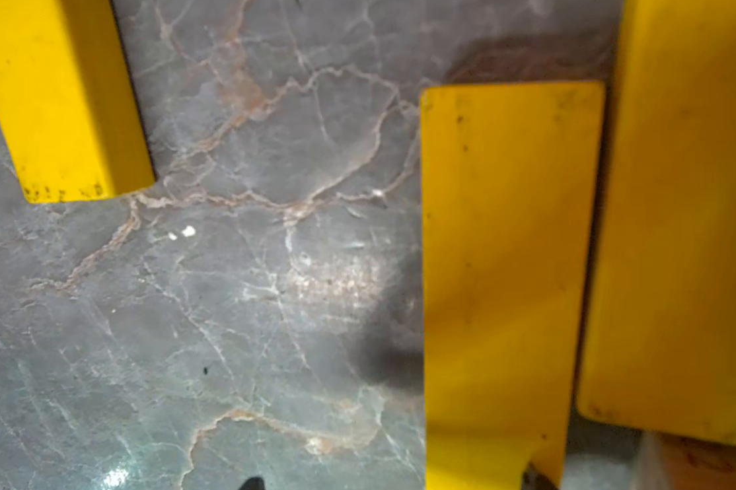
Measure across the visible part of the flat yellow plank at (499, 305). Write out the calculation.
Actual size ≈ 2.8 cm
Edges: (423, 305), (581, 305)
Size in the image = 581 − 423 = 158 px
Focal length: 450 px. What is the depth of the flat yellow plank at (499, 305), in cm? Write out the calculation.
Distance from the camera = focal length × actual size ÷ size in the image = 450 × 2.8 ÷ 158 = 8.0 cm
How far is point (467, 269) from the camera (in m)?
0.081
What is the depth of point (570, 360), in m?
0.083
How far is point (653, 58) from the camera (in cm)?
6.4
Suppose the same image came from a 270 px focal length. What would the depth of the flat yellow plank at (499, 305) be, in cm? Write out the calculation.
Distance from the camera = focal length × actual size ÷ size in the image = 270 × 2.8 ÷ 158 = 4.8 cm
